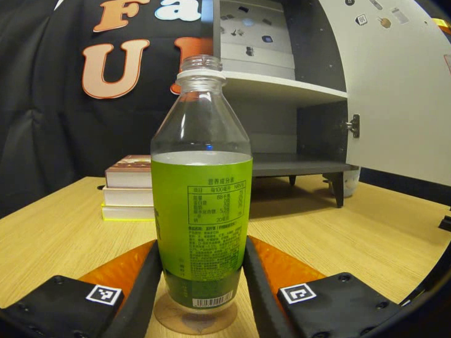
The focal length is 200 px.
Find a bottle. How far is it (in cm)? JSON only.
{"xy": [200, 147], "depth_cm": 9.6}
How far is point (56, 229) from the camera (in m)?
0.28
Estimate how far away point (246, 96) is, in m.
0.50
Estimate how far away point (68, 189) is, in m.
0.53
